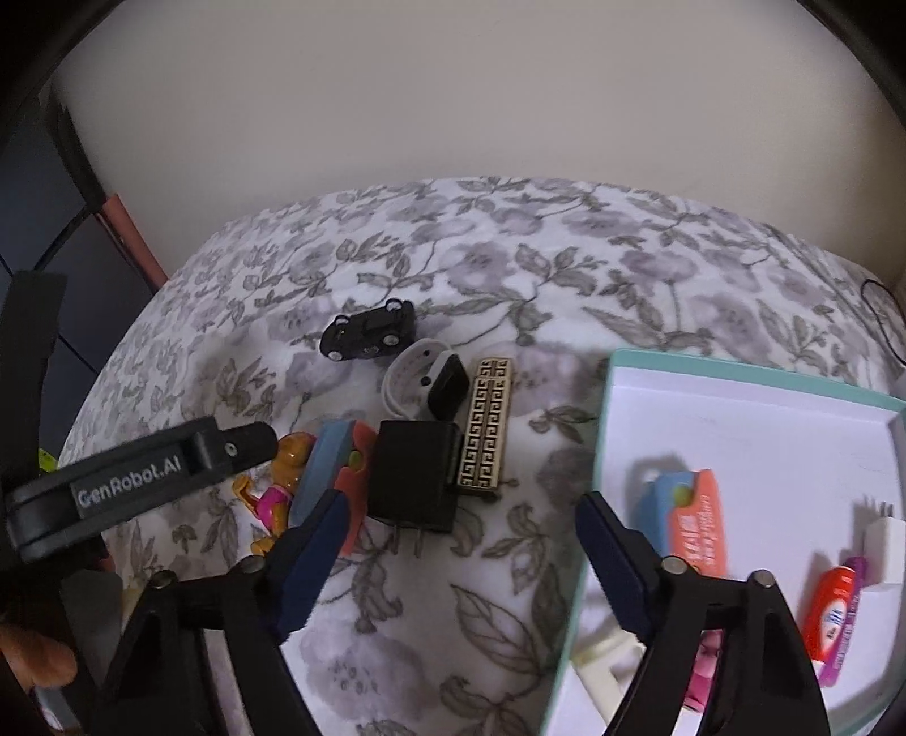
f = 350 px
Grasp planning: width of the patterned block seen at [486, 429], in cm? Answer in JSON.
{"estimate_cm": 2.1}
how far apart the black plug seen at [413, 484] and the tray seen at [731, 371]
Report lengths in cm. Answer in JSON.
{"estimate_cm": 18.0}
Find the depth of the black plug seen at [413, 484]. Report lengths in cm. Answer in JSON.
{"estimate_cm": 15.6}
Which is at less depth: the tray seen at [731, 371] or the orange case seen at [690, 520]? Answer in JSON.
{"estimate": "orange case"}
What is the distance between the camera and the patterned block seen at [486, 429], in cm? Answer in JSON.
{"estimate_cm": 17.7}
